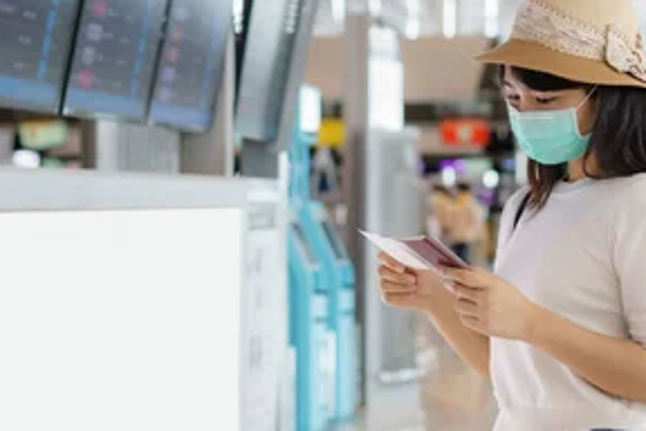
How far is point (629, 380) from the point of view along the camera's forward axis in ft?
7.40

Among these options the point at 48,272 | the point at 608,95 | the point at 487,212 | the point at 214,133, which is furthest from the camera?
the point at 487,212

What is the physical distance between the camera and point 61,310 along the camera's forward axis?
3.38 meters

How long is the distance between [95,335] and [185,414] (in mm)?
701

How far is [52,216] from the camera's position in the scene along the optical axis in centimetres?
335

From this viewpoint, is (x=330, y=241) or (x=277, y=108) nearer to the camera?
(x=277, y=108)

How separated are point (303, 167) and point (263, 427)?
186 inches

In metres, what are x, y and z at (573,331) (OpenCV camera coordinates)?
(0.36, 0.17, 2.22)

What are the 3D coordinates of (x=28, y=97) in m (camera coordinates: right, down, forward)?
(-0.74, -0.29, 3.85)

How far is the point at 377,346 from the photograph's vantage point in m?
11.2

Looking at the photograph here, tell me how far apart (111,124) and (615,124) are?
4120 millimetres

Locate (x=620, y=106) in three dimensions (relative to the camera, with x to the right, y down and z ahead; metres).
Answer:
(0.46, -0.17, 2.35)

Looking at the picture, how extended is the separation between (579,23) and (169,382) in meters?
2.04

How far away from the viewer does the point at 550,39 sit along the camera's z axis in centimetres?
233

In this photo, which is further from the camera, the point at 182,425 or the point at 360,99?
the point at 360,99

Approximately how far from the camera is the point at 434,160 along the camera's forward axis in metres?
26.9

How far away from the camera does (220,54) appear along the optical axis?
528 cm

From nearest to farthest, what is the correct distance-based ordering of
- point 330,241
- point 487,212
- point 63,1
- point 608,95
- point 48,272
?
point 608,95, point 48,272, point 63,1, point 330,241, point 487,212

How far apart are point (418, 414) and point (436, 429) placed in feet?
2.32

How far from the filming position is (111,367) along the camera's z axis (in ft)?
11.9

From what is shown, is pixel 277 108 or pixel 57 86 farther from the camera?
pixel 277 108

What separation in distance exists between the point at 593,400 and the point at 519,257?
0.84ft

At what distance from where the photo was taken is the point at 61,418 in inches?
133
